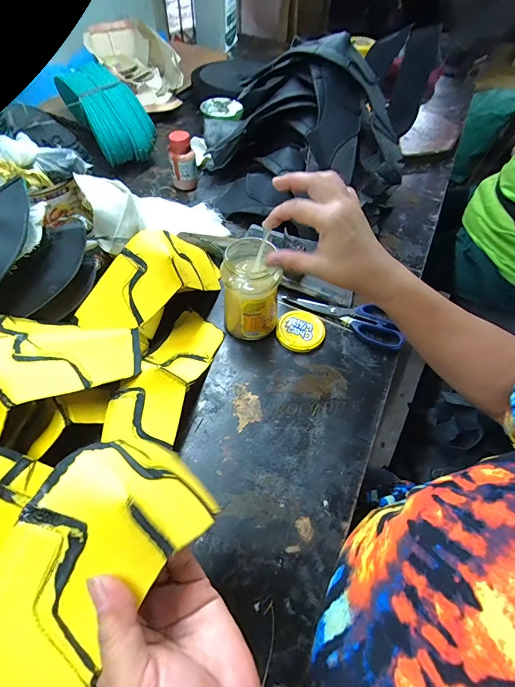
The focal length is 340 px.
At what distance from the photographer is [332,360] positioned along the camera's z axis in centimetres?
48.1

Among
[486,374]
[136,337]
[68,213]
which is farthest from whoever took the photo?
[68,213]

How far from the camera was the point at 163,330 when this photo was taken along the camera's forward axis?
0.485m

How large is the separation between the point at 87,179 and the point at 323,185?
1.116ft

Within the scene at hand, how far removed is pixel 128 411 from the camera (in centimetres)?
38.7

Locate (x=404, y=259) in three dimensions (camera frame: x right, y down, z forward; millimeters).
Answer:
(268, -152, 610)

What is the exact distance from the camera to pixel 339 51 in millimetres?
506

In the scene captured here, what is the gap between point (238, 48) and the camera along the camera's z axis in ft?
3.904

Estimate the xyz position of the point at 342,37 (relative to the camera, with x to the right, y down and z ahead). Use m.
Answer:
(0.127, -0.457, 0.502)

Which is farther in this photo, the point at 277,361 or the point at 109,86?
the point at 109,86

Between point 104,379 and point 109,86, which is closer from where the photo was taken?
point 104,379

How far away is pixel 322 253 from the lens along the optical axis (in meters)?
0.341

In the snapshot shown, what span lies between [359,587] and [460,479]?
0.127 meters

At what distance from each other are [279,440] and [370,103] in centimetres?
54.5

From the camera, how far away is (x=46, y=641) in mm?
185

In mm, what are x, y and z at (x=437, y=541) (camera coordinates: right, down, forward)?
(116, 128, 217)

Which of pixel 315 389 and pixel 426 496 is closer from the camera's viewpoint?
pixel 426 496

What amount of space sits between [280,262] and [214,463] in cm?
24.3

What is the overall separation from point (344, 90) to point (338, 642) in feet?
2.296

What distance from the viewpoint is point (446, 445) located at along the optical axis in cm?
60.9

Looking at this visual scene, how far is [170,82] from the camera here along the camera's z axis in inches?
35.24

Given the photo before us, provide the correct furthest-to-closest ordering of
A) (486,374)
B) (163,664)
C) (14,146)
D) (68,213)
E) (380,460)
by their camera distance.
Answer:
(380,460) → (68,213) → (14,146) → (486,374) → (163,664)

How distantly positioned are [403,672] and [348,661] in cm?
6.2
